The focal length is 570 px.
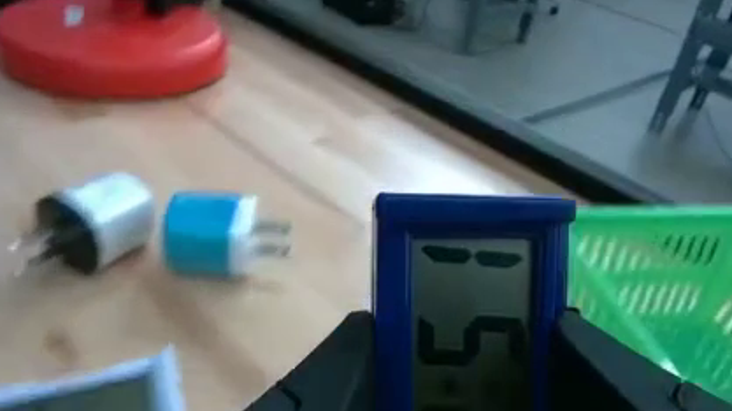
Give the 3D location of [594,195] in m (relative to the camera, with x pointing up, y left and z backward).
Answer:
(0.006, -0.139, -0.338)

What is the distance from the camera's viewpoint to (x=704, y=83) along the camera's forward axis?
268.2 centimetres

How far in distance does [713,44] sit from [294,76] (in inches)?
104.05

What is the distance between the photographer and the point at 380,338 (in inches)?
3.74

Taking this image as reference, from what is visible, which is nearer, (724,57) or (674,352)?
(674,352)

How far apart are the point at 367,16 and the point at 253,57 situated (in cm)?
294.2

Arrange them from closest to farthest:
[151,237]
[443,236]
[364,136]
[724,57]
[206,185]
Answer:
1. [443,236]
2. [151,237]
3. [206,185]
4. [364,136]
5. [724,57]

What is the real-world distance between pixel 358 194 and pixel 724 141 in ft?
9.47

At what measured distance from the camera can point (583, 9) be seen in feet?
14.08

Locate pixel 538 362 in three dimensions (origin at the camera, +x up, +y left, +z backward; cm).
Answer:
(-2.7, -2.9, -9.4)

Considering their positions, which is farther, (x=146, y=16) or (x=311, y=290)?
(x=146, y=16)

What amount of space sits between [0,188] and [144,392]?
6.30 inches

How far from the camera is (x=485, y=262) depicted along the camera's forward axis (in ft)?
0.32

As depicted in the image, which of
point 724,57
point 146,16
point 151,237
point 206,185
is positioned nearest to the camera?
point 151,237

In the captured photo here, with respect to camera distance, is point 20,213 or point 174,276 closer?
point 174,276

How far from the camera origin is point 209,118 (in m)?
0.37

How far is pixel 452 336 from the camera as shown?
96 millimetres

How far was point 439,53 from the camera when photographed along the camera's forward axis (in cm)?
308.9

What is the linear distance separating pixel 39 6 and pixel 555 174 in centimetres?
36.9

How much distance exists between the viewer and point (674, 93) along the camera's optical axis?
2656mm

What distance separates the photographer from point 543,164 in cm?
36.0

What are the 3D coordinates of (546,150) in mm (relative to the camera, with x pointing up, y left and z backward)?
(35, -116, -359)

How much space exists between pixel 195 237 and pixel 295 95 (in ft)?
0.67
